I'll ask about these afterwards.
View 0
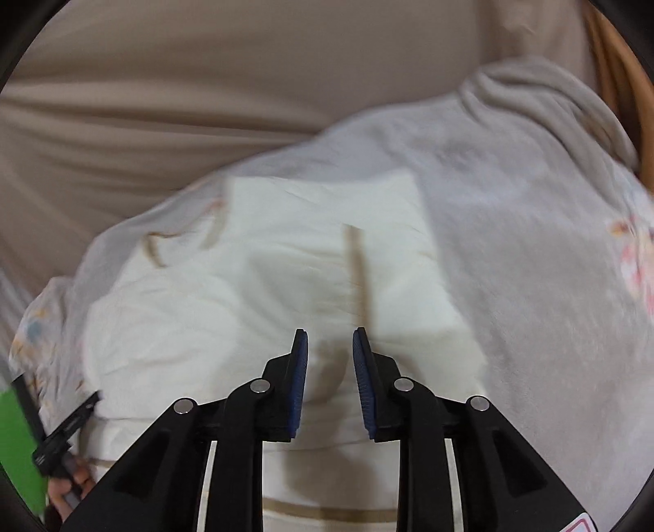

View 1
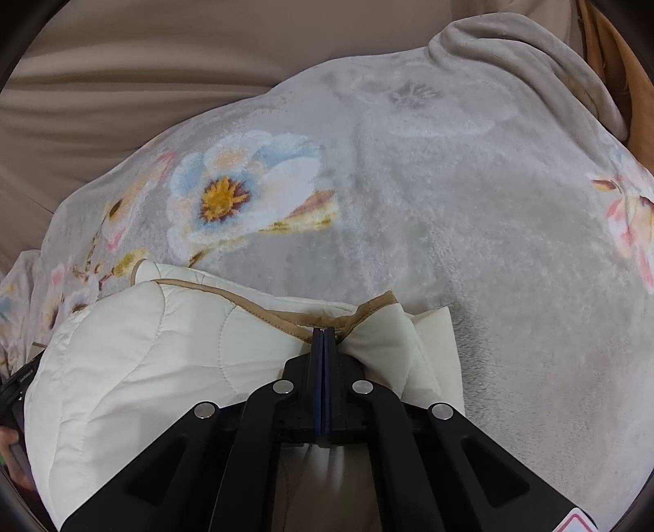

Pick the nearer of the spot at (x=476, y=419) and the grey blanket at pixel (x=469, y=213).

the spot at (x=476, y=419)

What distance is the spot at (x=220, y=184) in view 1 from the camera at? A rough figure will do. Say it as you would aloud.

two hundred fourteen millimetres

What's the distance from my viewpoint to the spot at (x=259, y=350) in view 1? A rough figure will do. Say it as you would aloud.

one hundred twenty millimetres

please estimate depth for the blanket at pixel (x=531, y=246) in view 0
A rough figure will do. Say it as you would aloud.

one hundred sixty-nine millimetres

